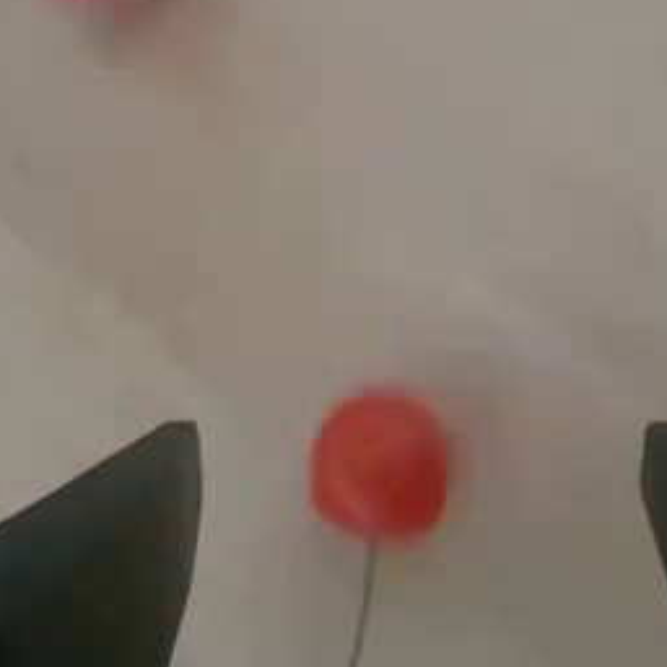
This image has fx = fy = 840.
Prompt: Could a parallel gripper set to 4.2 centimeters close around the red cherry @ (382, 463)?
A) Yes
B) No
Response: A)

